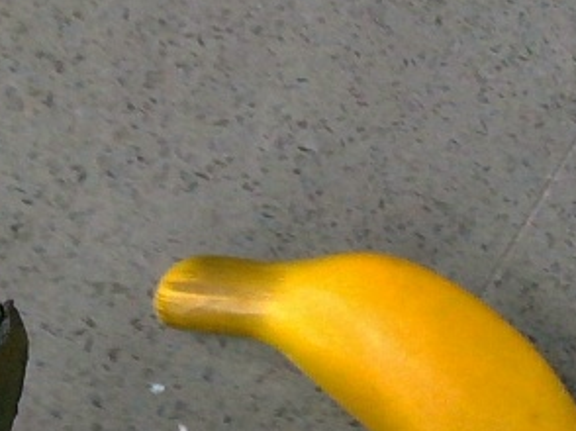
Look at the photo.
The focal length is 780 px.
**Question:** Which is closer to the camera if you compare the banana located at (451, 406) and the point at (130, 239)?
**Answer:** the banana located at (451, 406)

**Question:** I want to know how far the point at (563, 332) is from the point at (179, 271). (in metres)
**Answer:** 0.100 m

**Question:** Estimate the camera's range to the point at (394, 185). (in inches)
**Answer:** 8.3 in

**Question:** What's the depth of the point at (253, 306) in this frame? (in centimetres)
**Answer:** 17.5 cm

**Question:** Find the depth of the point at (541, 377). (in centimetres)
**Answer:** 16.5 cm

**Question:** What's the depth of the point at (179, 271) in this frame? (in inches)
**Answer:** 7.1 in

